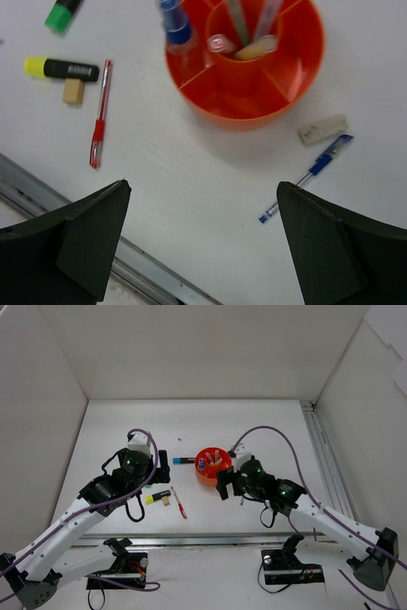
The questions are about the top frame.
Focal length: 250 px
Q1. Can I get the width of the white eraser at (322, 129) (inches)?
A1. 0.9 inches

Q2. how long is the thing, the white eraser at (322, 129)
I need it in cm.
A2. 5.8 centimeters

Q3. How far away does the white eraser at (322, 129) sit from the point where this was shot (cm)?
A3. 29.5 centimeters

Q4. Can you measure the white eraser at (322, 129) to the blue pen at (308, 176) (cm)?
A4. 5.9 centimeters

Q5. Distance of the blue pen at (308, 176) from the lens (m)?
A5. 0.298 meters

